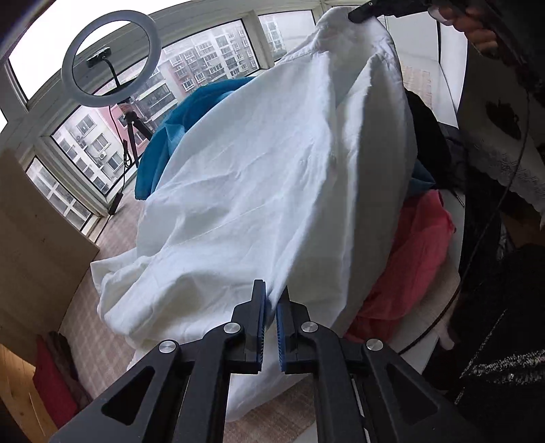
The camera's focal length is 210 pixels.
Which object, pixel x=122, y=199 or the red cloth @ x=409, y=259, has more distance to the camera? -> pixel x=122, y=199
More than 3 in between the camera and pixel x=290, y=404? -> yes
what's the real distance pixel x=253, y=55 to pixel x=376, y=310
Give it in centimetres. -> 98.4 cm
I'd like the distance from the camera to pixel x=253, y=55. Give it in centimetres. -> 66.3 cm
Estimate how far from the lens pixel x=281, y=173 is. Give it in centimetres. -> 14.2 cm
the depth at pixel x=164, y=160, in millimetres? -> 328 mm
